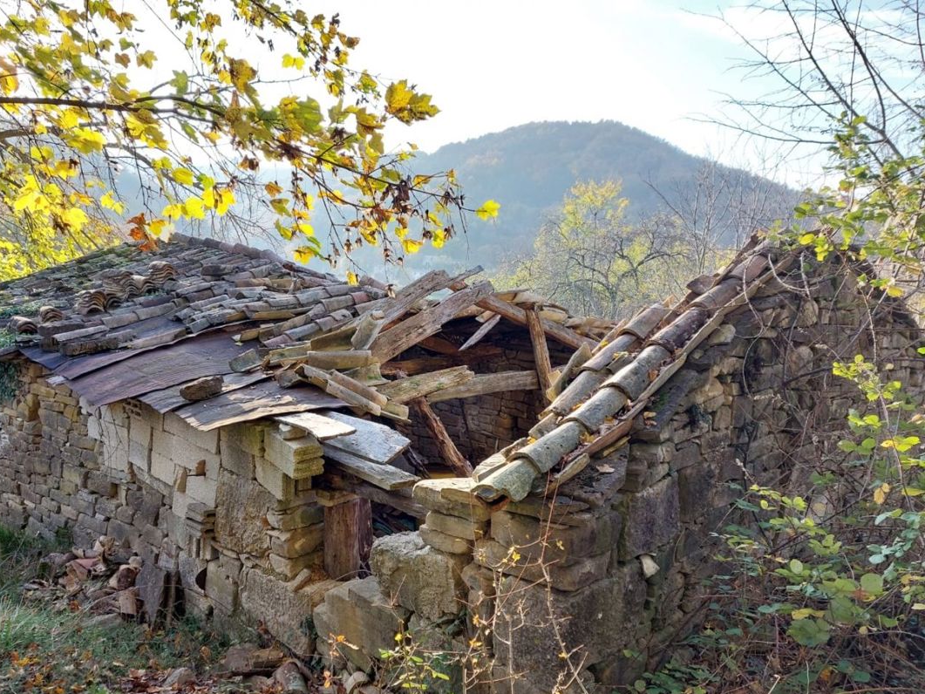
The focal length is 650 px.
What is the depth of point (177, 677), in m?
4.23
